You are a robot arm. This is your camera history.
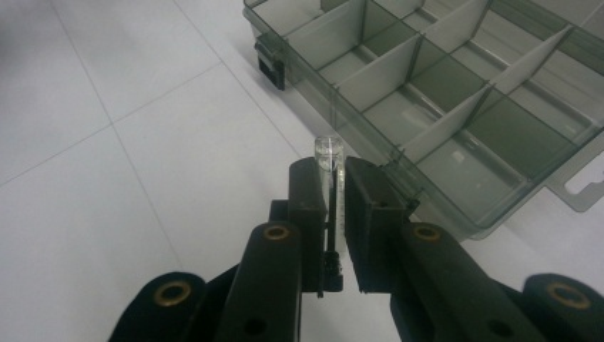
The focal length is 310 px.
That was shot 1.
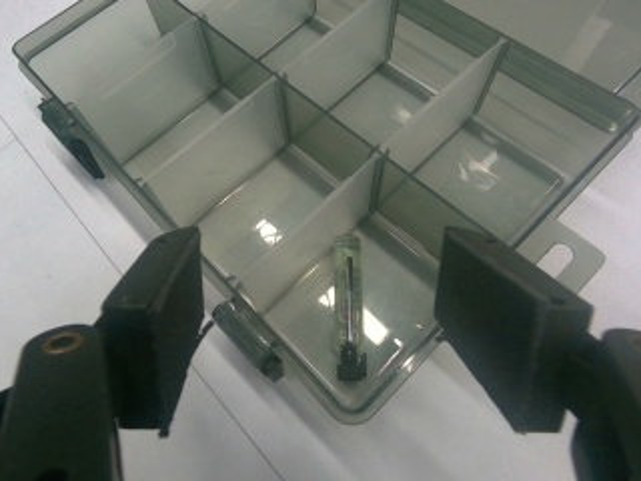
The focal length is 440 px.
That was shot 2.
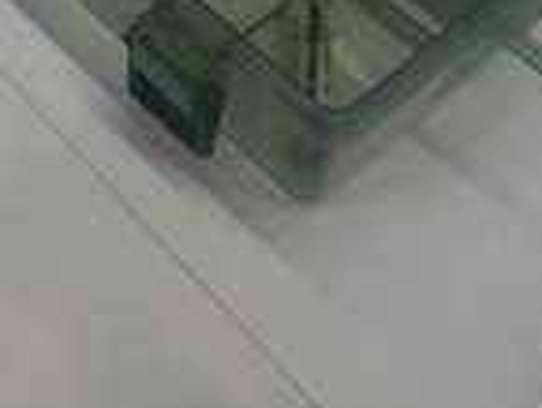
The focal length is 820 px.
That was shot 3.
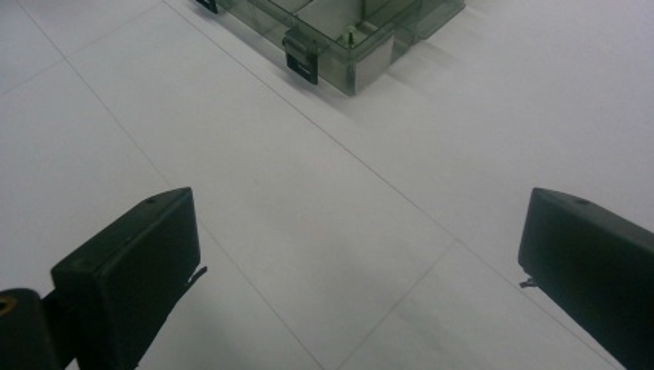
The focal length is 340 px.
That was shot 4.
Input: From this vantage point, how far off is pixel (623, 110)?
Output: 0.205m
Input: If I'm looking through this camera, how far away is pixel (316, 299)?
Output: 0.168m
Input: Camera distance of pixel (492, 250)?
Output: 0.173m
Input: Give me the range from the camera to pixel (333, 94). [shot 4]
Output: 0.227m
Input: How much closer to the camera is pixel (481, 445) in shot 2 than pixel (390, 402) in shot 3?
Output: 0.032m
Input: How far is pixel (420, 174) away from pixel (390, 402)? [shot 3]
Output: 0.056m
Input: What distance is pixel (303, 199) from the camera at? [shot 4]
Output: 0.194m
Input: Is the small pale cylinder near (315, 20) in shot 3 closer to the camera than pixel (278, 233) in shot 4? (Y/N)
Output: N
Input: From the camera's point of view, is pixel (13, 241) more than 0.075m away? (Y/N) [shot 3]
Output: Y
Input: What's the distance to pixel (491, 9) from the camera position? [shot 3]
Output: 0.174m
